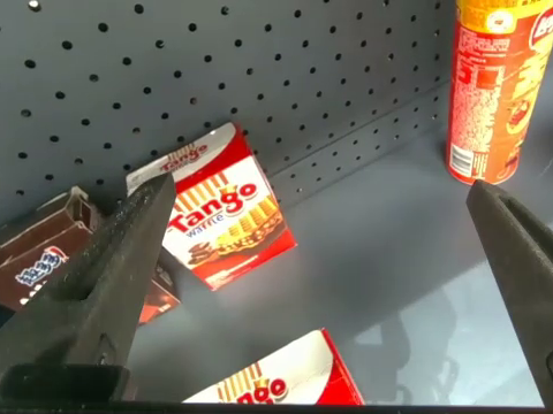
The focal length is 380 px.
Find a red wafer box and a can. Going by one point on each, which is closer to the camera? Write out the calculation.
Red wafer box: at (300, 375), depth ~ 17.1 cm
Can: at (505, 28), depth ~ 24.6 cm
Depths: 17.1 < 24.6
Closer: red wafer box
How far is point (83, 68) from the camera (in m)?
0.246
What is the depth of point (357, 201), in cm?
40.2
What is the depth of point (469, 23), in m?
0.260
